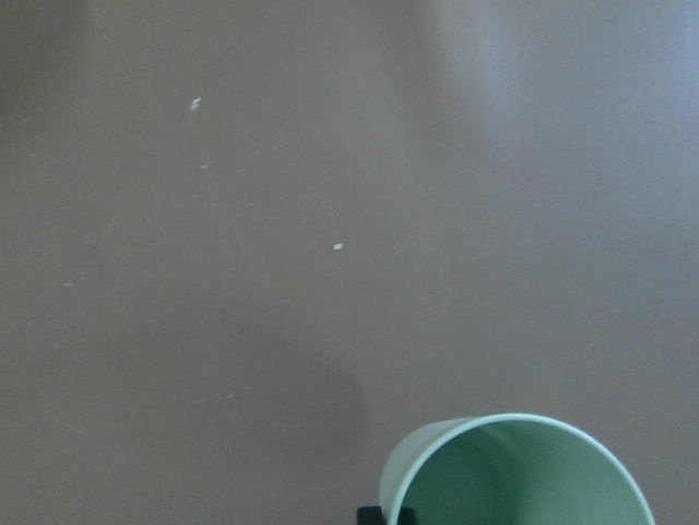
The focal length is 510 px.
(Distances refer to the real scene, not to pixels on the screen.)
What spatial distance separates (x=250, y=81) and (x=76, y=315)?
15.2cm

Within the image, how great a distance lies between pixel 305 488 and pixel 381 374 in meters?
0.067

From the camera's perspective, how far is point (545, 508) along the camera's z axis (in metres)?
0.203

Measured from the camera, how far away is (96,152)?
0.261 m

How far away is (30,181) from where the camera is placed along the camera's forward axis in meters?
0.252

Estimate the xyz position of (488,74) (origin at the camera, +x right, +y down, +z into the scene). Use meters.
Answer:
(0.085, -0.116, 0.311)

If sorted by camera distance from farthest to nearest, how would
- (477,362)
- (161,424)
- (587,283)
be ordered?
(587,283) > (477,362) > (161,424)

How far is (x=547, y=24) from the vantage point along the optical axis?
0.325 meters

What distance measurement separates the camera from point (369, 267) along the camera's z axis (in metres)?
0.275

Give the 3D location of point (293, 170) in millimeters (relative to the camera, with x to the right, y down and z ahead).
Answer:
(-31, -52, 278)

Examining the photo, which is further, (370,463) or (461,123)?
(461,123)

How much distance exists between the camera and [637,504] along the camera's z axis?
0.620ft

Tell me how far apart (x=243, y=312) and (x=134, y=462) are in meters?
0.085

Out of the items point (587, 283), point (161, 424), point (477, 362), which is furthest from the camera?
point (587, 283)

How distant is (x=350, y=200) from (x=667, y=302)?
200 millimetres

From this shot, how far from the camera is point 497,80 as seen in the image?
311mm

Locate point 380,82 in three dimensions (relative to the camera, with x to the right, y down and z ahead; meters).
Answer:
(0.018, -0.107, 0.297)

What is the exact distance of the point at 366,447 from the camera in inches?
10.14

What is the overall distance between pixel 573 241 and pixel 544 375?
3.20 inches

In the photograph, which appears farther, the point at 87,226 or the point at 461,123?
the point at 461,123

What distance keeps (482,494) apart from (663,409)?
0.137 metres

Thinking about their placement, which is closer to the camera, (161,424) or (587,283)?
(161,424)

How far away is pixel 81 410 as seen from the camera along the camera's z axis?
238mm
